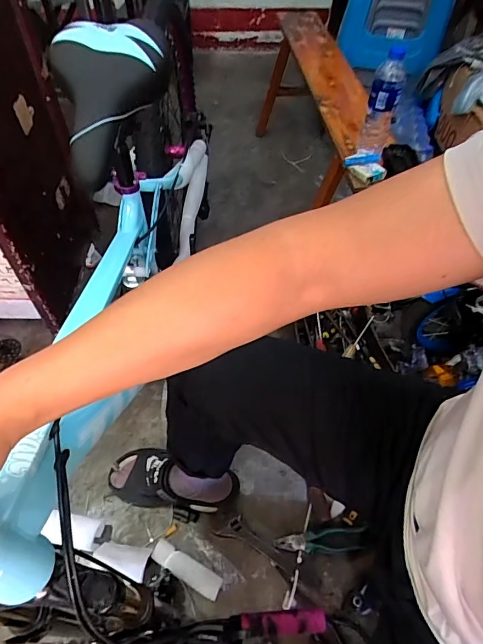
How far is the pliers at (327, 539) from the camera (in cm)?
84.8
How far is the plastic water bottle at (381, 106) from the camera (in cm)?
94.6
